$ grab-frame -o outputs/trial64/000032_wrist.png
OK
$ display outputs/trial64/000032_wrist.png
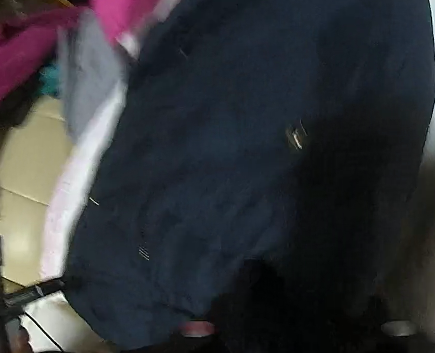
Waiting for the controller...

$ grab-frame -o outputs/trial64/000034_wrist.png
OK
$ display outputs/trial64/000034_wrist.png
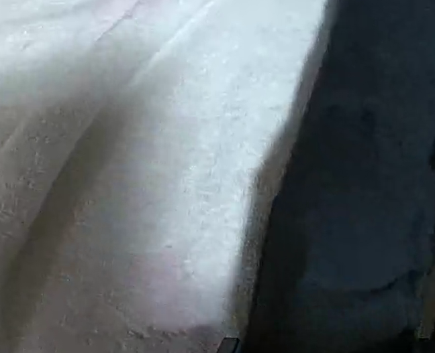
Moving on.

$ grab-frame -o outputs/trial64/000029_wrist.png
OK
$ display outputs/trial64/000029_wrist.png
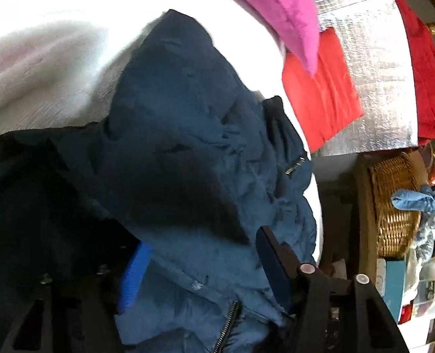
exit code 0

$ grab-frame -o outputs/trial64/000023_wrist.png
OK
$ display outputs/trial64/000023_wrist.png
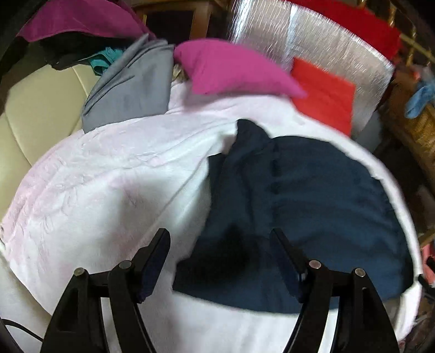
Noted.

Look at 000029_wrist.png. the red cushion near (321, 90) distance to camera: 590 mm
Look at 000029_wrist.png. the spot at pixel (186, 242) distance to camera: 109 mm
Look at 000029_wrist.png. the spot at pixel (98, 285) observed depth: 60 mm
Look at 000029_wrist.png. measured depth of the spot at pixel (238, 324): 184 mm
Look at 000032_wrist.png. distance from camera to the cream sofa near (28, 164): 799 mm
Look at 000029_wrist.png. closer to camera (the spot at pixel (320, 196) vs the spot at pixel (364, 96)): the spot at pixel (364, 96)
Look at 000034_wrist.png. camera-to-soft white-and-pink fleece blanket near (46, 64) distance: 154 mm
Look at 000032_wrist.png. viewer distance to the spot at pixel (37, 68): 817 mm
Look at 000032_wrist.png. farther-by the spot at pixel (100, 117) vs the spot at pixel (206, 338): 661 mm
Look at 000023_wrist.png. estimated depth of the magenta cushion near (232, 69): 381 mm
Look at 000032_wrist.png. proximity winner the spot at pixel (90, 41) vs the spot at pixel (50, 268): the spot at pixel (50, 268)
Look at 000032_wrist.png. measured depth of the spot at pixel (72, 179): 698 mm
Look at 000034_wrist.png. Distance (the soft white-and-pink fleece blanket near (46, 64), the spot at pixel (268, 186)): 103 mm
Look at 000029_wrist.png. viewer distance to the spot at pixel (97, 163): 82 mm
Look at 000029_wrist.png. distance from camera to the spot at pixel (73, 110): 95 mm
